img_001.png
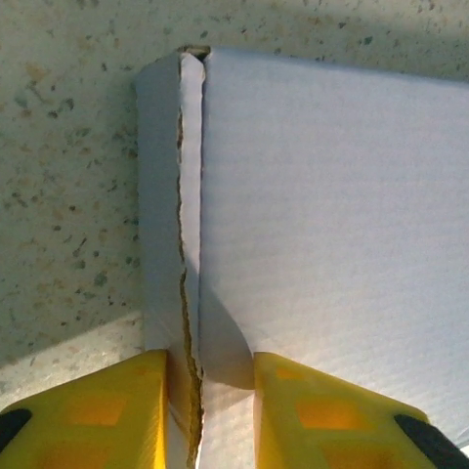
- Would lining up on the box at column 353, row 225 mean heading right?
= yes
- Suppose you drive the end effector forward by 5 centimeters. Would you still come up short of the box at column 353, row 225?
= no
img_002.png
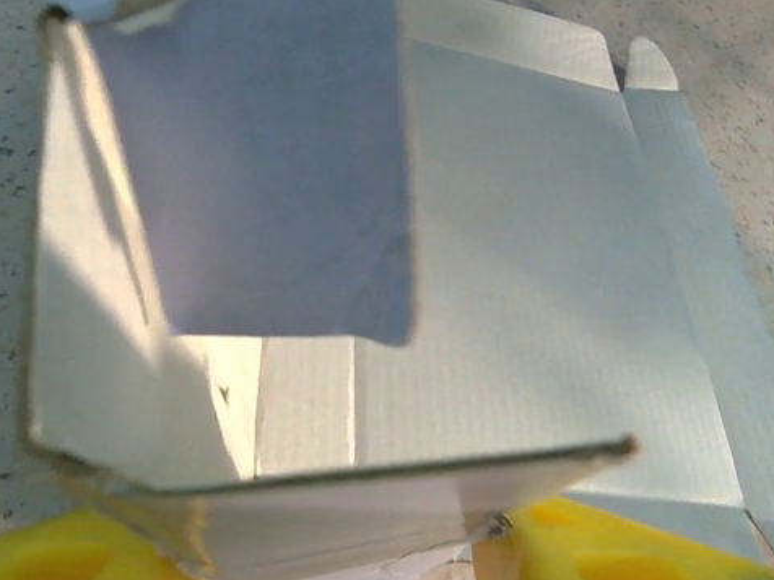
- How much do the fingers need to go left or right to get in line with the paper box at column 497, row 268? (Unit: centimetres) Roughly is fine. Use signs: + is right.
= 5
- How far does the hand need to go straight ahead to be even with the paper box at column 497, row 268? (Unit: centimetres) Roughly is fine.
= 13
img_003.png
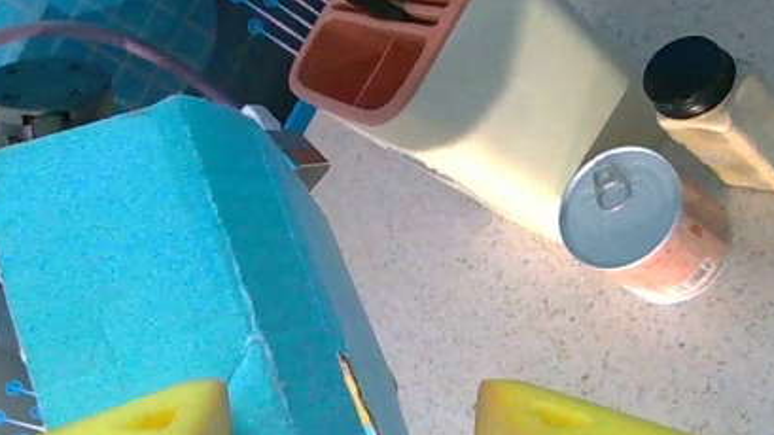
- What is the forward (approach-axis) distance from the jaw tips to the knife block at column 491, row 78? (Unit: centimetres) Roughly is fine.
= 31
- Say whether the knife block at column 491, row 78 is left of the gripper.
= no
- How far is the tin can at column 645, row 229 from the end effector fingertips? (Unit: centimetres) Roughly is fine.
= 35
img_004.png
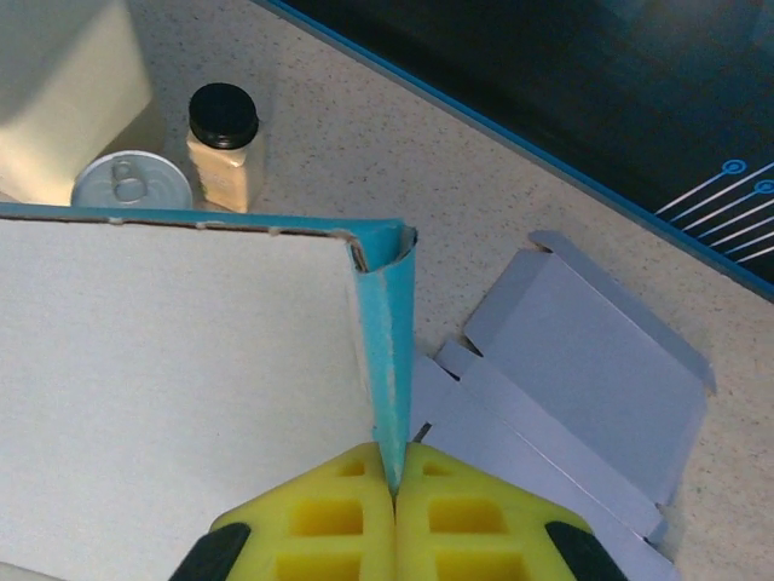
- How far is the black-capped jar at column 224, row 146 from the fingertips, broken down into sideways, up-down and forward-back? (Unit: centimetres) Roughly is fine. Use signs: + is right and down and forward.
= -11, -2, 25
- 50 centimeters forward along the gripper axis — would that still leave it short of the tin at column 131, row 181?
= no
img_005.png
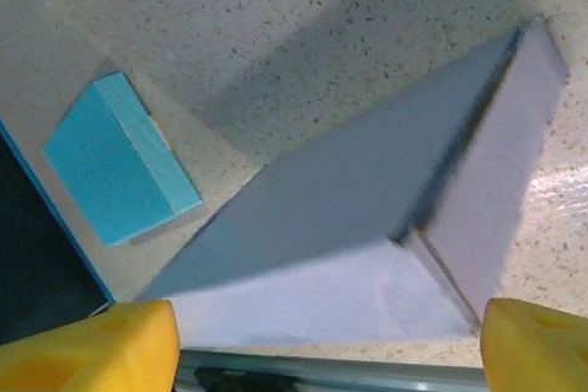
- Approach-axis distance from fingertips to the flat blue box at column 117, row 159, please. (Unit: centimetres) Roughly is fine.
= 31
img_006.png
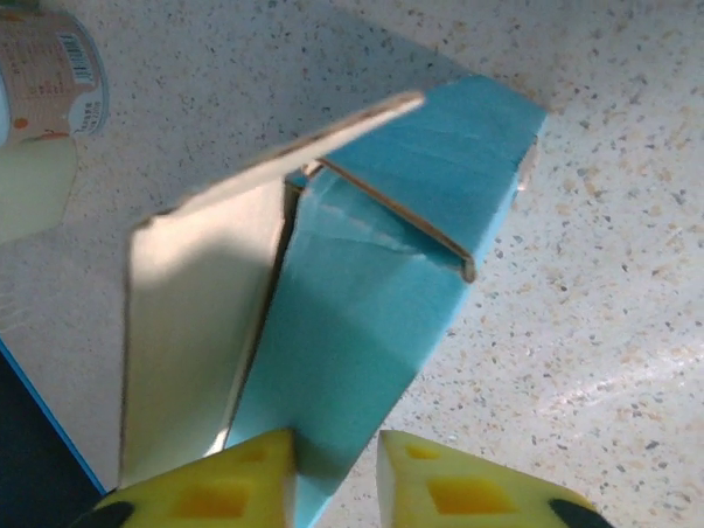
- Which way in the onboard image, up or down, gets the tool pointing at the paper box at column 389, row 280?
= up
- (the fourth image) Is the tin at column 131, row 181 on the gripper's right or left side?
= left
